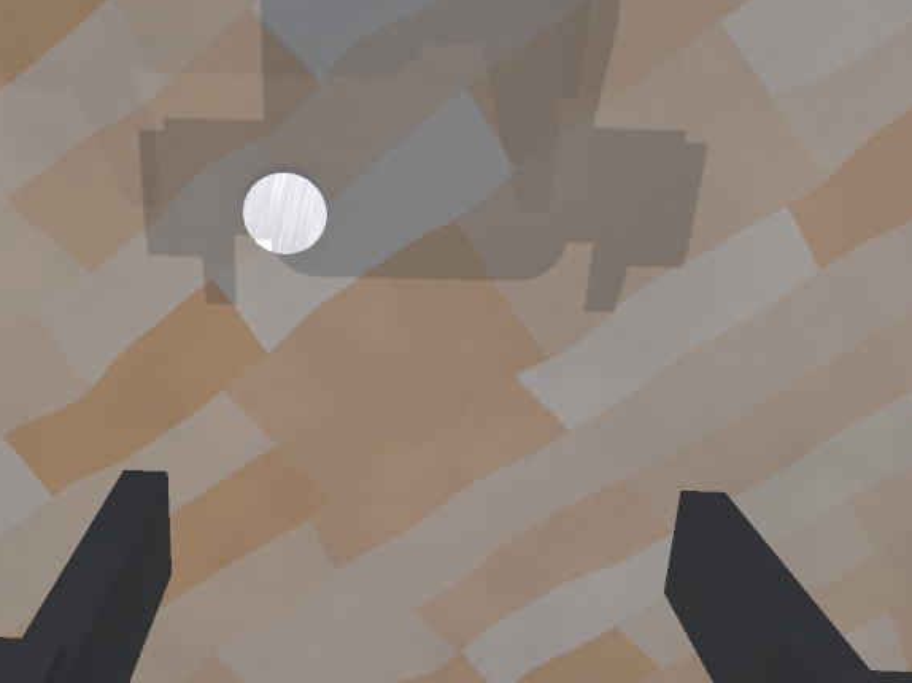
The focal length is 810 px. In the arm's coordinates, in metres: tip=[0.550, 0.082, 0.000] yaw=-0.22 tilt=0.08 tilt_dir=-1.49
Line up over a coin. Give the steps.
Coin: at (285, 212)
Where the gripper would land: (396, 341)
Error right in the image ≈ -0.026 m
Error up in the image ≈ 0.031 m
Image right, in the arm's axes = (cos(yaw), sin(yaw)) = (cos(-0.22), sin(-0.22)) = (0.976, -0.218)
Image up, in the arm's axes = (-sin(yaw), cos(yaw)) = (0.218, 0.976)
Move = error right × image right + error up × image up = -0.026 × (0.976, -0.218) + 0.031 × (0.218, 0.976) = (-0.019, 0.036) m
Goal = tip + move = (0.550, 0.082) + (-0.019, 0.036) = (0.531, 0.118) m
Distance to move = √((-0.019)² + 0.036²) = 0.041 m
Lined up already (within 0.02 m)? 0.041 ≥ 0.02, so no
